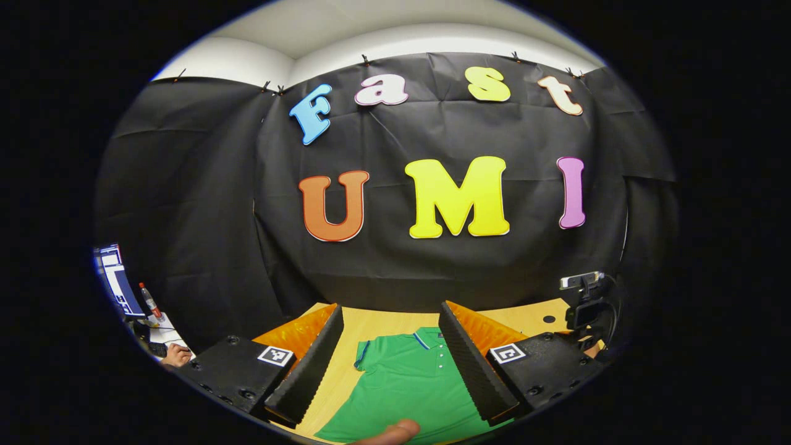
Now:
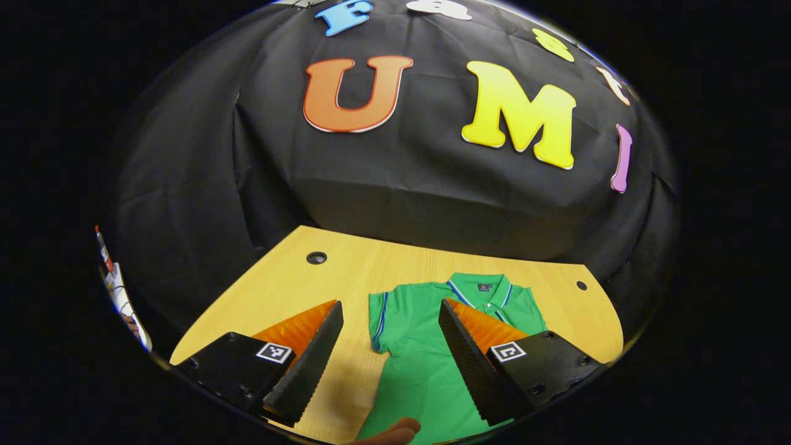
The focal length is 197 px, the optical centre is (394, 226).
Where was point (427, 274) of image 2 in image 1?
[401, 329]
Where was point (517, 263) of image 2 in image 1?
[483, 315]
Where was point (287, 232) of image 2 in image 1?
[308, 307]
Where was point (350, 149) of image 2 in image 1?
[340, 252]
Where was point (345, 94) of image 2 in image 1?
[329, 210]
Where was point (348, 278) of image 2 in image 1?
[346, 333]
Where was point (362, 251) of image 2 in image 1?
[359, 318]
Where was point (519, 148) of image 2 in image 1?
[455, 233]
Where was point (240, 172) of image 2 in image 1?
[268, 264]
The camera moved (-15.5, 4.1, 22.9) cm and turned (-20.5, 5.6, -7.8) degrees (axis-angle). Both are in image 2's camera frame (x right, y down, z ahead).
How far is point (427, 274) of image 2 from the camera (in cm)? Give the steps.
Match in image 1: (401, 329)
Lens distortion: too large to triangulate
Depth by eye ≈ 46.4 cm
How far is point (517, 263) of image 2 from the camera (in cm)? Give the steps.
Match in image 1: (483, 315)
Lens distortion: too large to triangulate
Depth by eye ≈ 52.2 cm
